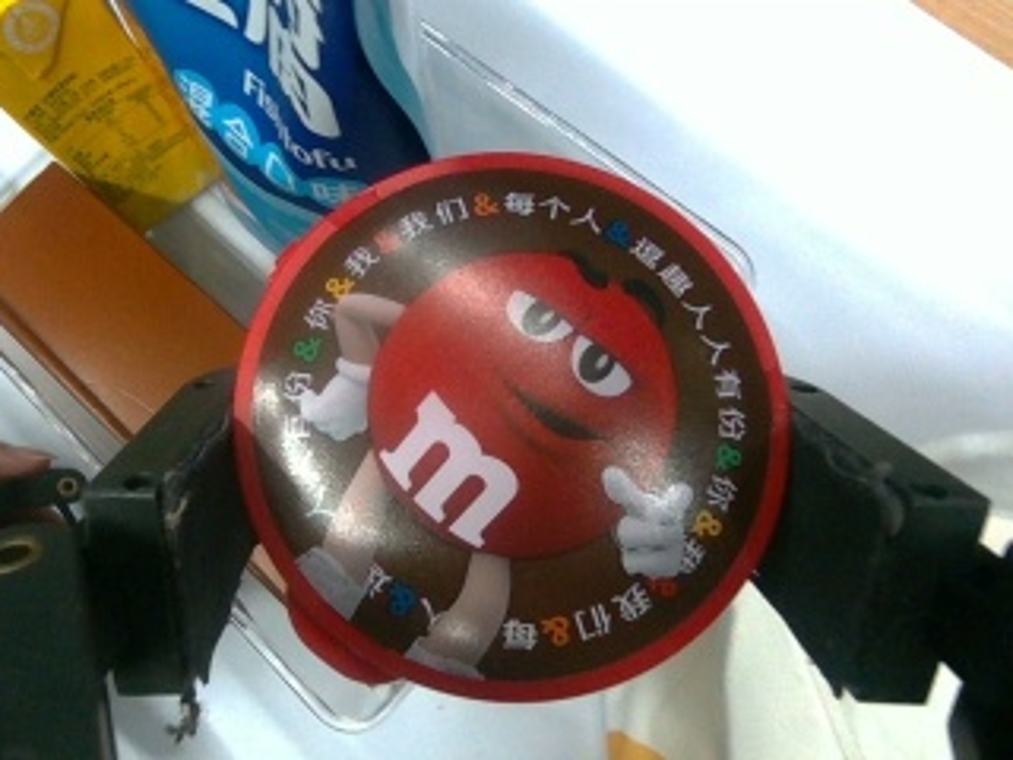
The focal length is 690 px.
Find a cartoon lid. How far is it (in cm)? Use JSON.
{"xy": [511, 403], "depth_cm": 8.2}
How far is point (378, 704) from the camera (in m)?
0.231
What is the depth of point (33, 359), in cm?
21.1
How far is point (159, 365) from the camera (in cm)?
20.0
